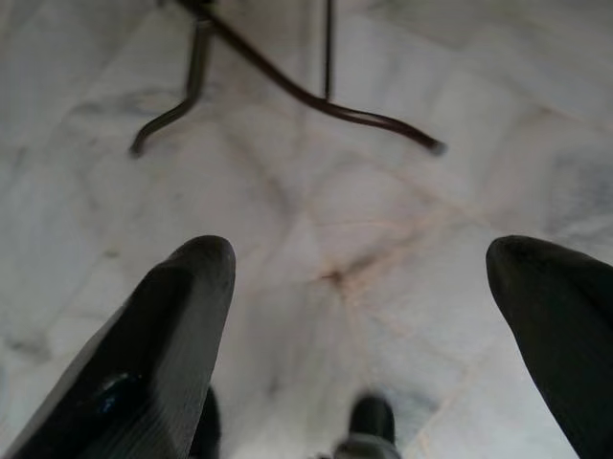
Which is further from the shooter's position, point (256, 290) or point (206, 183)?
point (206, 183)

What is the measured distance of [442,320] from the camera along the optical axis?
2.063 ft

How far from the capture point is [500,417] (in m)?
0.580

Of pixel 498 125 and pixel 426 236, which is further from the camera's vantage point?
pixel 498 125

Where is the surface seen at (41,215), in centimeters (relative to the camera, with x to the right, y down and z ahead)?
(-59.5, -2.5, 86.8)

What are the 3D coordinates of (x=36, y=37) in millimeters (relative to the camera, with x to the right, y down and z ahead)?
(-698, -490, 1003)

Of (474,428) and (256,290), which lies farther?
(256,290)

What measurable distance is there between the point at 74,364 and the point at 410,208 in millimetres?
679

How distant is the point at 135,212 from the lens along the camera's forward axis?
83.4 cm

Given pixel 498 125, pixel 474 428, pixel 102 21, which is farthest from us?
pixel 102 21

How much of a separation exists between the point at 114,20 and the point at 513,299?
115.3cm

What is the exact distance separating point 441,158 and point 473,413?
1.473 feet

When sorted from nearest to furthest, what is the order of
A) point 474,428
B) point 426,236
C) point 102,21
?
point 474,428
point 426,236
point 102,21

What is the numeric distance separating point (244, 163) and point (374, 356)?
0.463 meters

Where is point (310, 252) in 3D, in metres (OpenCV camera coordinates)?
(0.008, 0.048, 0.704)

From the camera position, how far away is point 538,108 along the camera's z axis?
82.3 centimetres

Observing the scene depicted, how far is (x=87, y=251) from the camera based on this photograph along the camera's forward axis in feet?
2.735

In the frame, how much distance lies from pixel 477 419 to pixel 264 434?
13.11 inches

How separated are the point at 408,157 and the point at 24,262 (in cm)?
85.4

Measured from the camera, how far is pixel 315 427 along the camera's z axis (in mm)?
620

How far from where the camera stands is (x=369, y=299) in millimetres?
659

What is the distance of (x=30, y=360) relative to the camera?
0.808 metres

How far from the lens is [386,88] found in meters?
0.833
